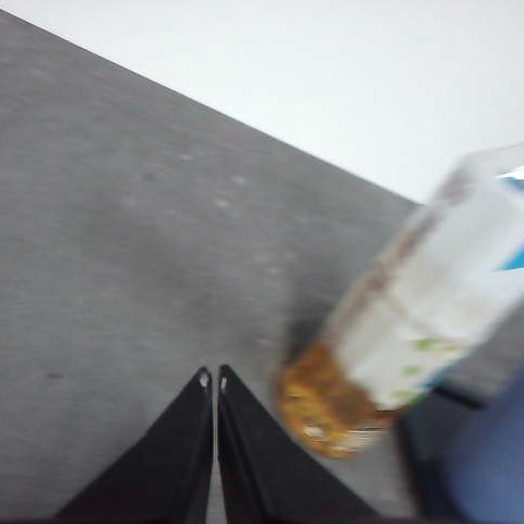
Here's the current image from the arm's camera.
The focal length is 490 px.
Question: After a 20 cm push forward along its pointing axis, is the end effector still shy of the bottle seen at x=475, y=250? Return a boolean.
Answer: false

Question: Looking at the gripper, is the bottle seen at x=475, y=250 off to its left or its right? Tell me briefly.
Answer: The lateral correction needed for the bottle seen at x=475, y=250 is to the right.

